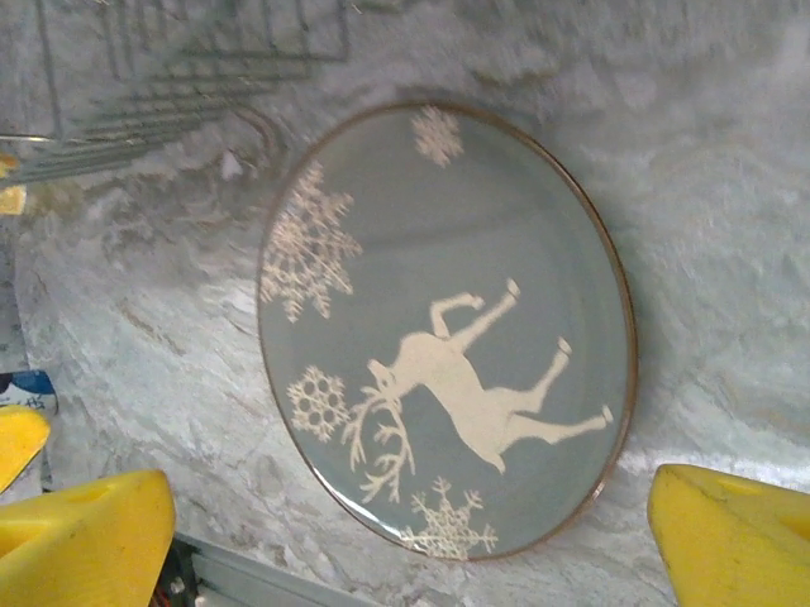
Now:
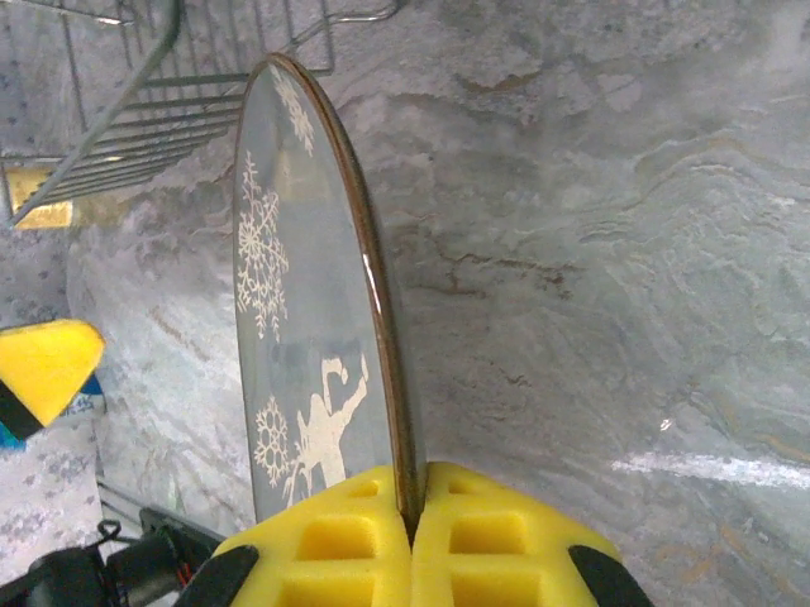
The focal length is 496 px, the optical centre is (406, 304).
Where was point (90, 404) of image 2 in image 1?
[40, 403]
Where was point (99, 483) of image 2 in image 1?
[45, 490]
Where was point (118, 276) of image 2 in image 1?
[79, 267]
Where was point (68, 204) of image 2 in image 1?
[21, 190]
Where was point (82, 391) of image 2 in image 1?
[32, 390]
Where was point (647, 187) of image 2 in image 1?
[660, 181]
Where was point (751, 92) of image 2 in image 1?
[760, 96]
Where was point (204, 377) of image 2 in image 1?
[179, 372]
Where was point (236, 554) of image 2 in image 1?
on the gripper
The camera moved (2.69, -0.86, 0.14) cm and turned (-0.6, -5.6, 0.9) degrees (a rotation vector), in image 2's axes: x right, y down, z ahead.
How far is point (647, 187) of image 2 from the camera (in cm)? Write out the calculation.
In image 1: (660, 181)
Lens distortion: small
With the camera's turn undone = (660, 181) rotated by (0.6, 5.6, -0.9) degrees = (723, 164)
Disparity in x = 723 - 647 = 76 px
Pixels from centre = 723 - 406 = 317 px
Depth = (focal length * move right - pixels from centre * move ahead) / disparity = (496 * 2.69 - 317 * 0.14) / 76 = (1334.24 - 44.38) / 76 = 1289.86 / 76 = 17.0 cm
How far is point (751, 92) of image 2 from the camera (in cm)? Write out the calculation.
In image 1: (760, 96)
Lens distortion: small
With the camera's turn undone = (760, 96) rotated by (0.6, 5.6, -0.9) degrees = (837, 66)
Disparity in x = 837 - 751 = 86 px
Pixels from centre = 837 - 406 = 431 px
Depth = (focal length * move right - pixels from centre * move ahead) / disparity = (496 * 2.69 - 431 * 0.14) / 86 = (1334.24 - 60.34) / 86 = 1273.9 / 86 = 14.8 cm
